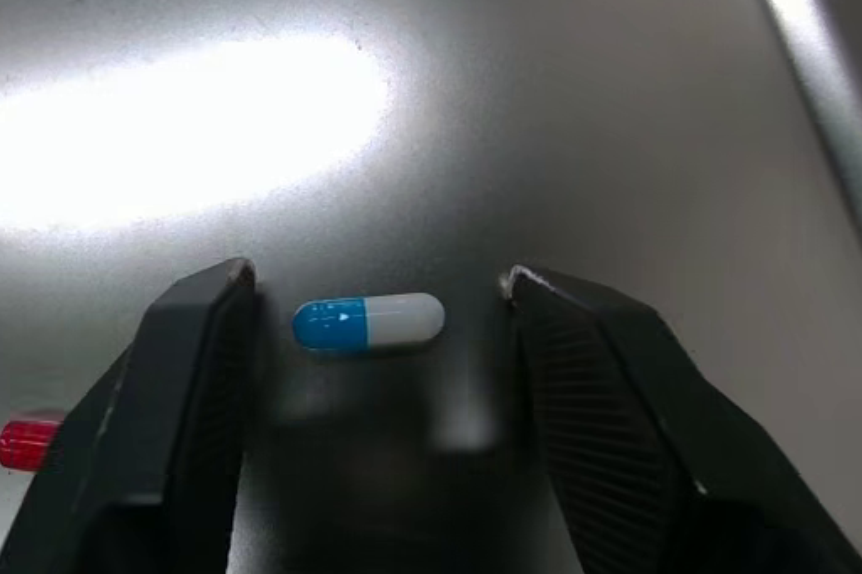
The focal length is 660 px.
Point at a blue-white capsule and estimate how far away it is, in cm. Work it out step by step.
Pixel: (351, 324)
Endpoints: (293, 328), (443, 318)
Apparent size = √((443 − 293)² + (328 − 318)²) = 150 px
Physical size ≈ 2.3 cm
Depth = focal length × physical size ÷ apparent size = 660 × 2.3 ÷ 150 = 10.1 cm
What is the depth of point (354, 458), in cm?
10.3
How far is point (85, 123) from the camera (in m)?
0.114
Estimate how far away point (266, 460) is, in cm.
10.3
